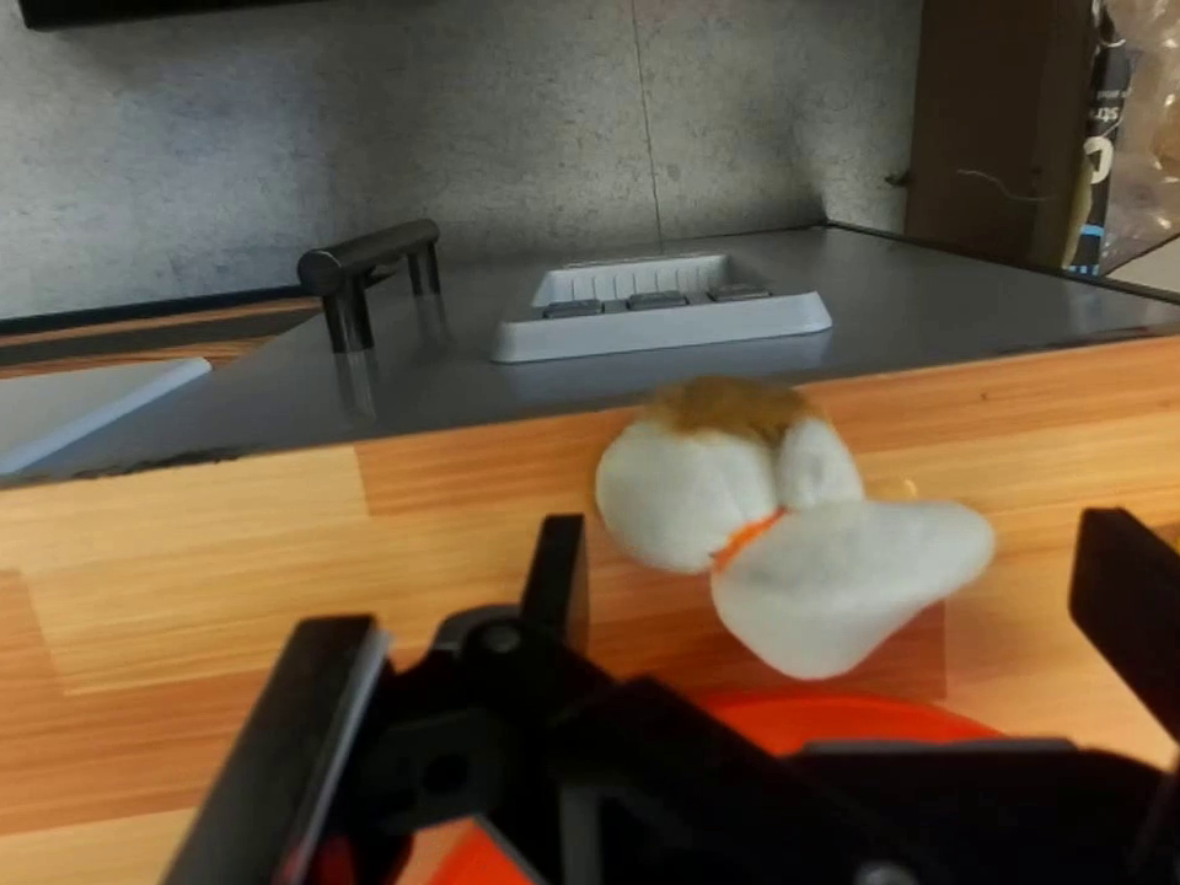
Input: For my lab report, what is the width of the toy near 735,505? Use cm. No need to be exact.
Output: 4 centimeters
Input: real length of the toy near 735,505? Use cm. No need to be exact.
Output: Maybe 6 centimeters.
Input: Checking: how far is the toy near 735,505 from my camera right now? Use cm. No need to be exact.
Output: The toy near 735,505 sits about 15 centimeters away.
